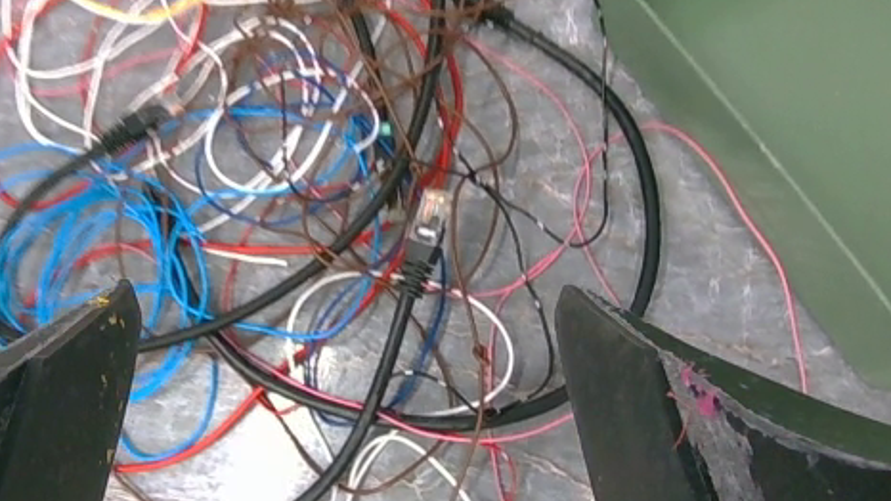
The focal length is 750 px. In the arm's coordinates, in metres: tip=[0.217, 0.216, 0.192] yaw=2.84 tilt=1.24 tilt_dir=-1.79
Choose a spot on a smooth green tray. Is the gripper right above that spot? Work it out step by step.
Smooth green tray: at (786, 4)
Spot straight below the gripper: (448, 398)
Error right in the picture ≈ 0.160 m
Error up in the picture ≈ 0.164 m
Picture right, in the arm's axes = (cos(yaw), sin(yaw)) = (cos(2.84), sin(2.84)) = (-0.955, 0.297)
Picture up, in the arm's axes = (-sin(yaw), cos(yaw)) = (-0.297, -0.955)
Move = error right × picture right + error up × picture up = 0.160 × (-0.955, 0.297) + 0.164 × (-0.297, -0.955) = (-0.202, -0.109) m
New position = tip + move = (0.217, 0.216) + (-0.202, -0.109) = (0.015, 0.107) m
Length of the move = √((-0.202)² + (-0.109)²) = 0.230 m
Lined up (within 0.02 m)? 0.230 ≥ 0.02, so no
